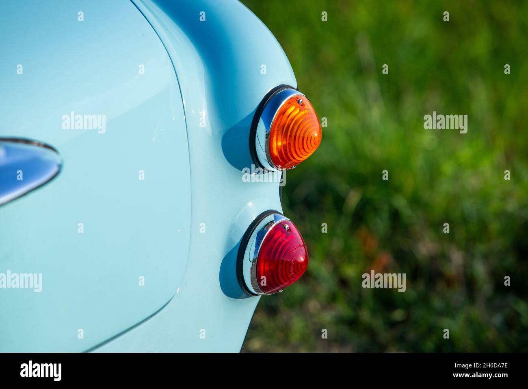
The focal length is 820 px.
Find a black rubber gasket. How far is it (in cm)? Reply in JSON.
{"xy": [245, 246], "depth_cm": 75.9}
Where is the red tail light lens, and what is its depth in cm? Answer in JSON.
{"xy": [271, 255], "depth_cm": 76.5}
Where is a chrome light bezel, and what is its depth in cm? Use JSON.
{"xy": [267, 124], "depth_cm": 74.6}
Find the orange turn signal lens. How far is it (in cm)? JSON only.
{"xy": [294, 133], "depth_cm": 76.0}
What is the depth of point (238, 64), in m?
0.75
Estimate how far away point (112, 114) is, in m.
0.67
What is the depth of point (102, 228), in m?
0.66
